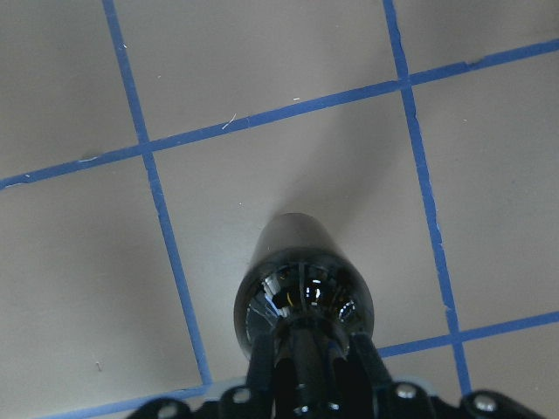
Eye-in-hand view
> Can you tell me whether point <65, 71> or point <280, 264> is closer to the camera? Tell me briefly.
Should be point <280, 264>.
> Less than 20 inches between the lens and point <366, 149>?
yep
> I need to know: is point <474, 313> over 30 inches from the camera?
nope
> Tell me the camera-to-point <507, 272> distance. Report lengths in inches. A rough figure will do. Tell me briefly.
The camera is 14 inches from point <507, 272>.
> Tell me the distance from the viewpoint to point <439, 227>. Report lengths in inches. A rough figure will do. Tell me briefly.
14 inches from the camera.
